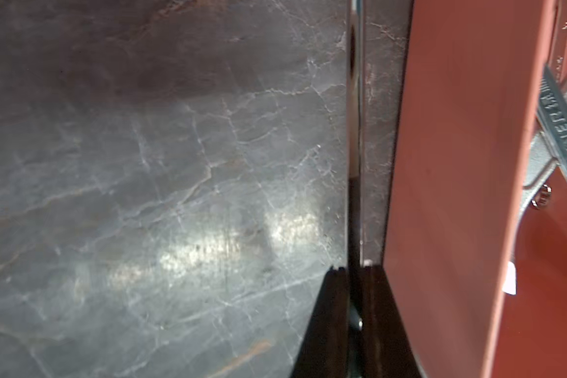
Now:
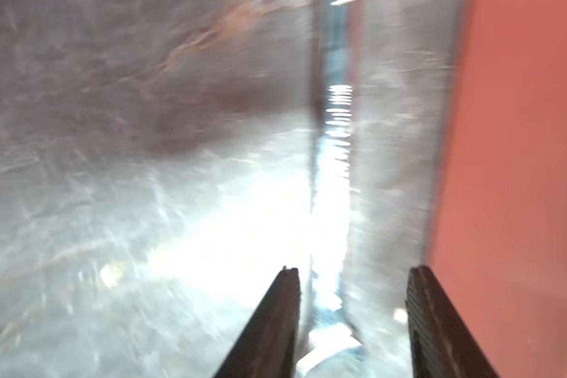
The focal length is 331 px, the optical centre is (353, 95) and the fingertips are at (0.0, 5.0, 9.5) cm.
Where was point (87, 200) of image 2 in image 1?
[75, 149]
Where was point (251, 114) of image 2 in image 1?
[226, 74]
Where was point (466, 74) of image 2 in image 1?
[412, 45]
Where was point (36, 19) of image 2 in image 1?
out of view
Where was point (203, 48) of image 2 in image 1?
[181, 13]
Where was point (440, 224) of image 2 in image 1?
[394, 180]
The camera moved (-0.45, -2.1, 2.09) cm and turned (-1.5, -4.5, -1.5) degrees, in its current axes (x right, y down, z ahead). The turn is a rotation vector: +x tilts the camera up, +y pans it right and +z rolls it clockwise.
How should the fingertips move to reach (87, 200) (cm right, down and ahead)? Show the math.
Match in image 1: (75, 149)
Lens distortion: small
With the camera's turn undone = (75, 149) rotated by (1.5, 4.5, 1.5) degrees = (116, 131)
Shift in y = 131 - 200 = -69 px
Pixels from centre = 131 - 95 = 36 px
Depth = (focal length * move down - pixels from centre * move ahead) / shift = (331 * (-2.1) - 36 * 2.09) / (-69) = (-695.1 - 75.24) / (-69) = -770.34 / (-69) = 11.2 cm
Right of the camera: about -9.0 cm
Down from the camera: about 3.3 cm
From the fingertips = (right, down, depth) - fingertips = (-9.0, 3.3, 11.2) - (0.0, 5.0, 9.5) = (-9.0, -1.7, 1.7) cm
Between the fingers? no
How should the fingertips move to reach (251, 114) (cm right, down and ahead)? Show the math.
Match in image 1: (226, 74)
Lens distortion: small
With the camera's turn undone = (226, 74) rotated by (1.5, 4.5, 1.5) degrees = (255, 63)
Shift in y = 63 - 114 = -51 px
Pixels from centre = 63 - 95 = -32 px
Depth = (focal length * move down - pixels from centre * move ahead) / shift = (331 * (-2.1) - (-32) * 2.09) / (-51) = (-695.1 - (-66.88)) / (-51) = -628.22 / (-51) = 12.3 cm
Right of the camera = (x - centre x) * depth / focal length = (251 - 353) * 12.3 / 331 = -3.8 cm
Down from the camera = (y - centre y) * depth / focal length = (114 - 95) * 12.3 / 331 = 0.7 cm
From the fingertips = (right, down, depth) - fingertips = (-3.8, 0.7, 12.3) - (0.0, 5.0, 9.5) = (-3.8, -4.3, 2.8) cm
Between the fingers? no
